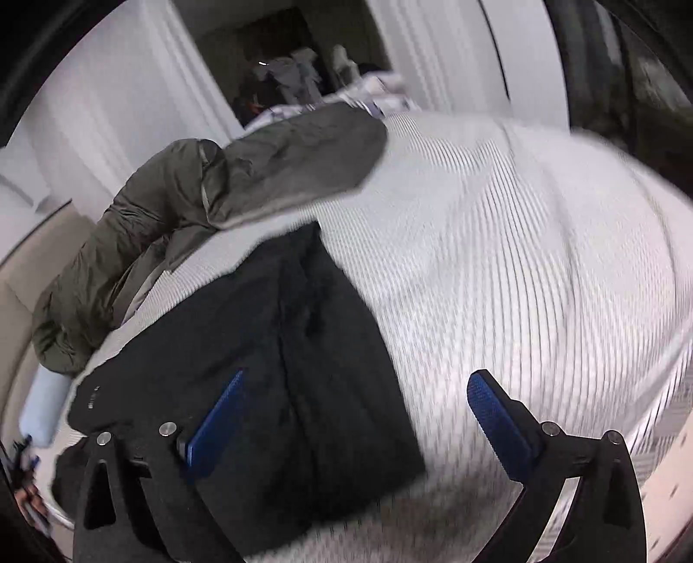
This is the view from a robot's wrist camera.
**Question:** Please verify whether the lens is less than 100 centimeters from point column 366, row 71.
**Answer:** No

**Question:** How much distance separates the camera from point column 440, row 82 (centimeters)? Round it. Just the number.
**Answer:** 138

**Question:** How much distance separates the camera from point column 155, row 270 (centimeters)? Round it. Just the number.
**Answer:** 64

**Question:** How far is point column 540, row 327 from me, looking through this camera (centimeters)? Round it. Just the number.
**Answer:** 16

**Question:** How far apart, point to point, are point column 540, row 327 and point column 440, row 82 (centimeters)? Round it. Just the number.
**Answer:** 202

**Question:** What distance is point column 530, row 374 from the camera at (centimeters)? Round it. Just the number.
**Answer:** 14

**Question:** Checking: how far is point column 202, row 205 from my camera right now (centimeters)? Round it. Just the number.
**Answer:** 64

